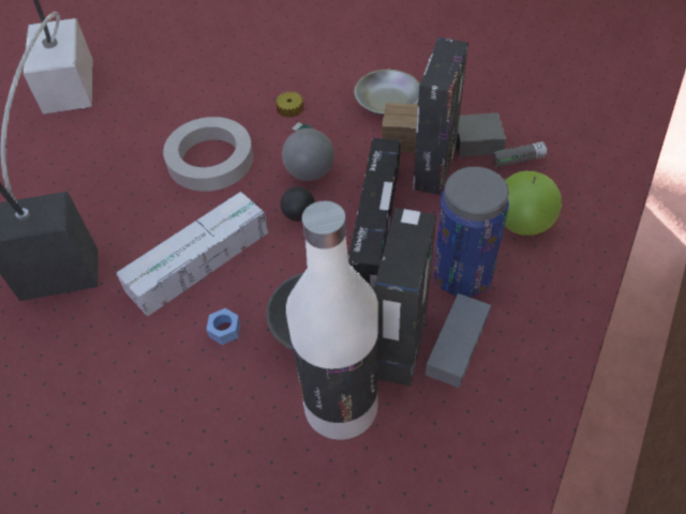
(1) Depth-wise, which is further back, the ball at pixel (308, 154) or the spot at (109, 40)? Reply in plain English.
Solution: Measured from the camera, the farther of the ball at pixel (308, 154) and the spot at (109, 40) is the spot at (109, 40).
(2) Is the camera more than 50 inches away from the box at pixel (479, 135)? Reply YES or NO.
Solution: NO
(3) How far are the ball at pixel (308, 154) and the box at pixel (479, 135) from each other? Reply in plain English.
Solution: The segment joining the ball at pixel (308, 154) and the box at pixel (479, 135) has a length of 9 inches.
